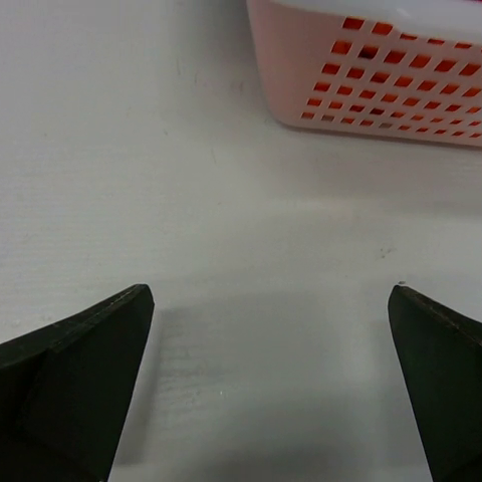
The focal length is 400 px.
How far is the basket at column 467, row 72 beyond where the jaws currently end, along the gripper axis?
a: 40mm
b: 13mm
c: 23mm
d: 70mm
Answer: d: 70mm
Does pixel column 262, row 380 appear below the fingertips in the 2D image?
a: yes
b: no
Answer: a: yes
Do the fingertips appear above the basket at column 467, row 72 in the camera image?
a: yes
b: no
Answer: b: no
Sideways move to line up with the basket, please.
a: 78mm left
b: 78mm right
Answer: b: 78mm right
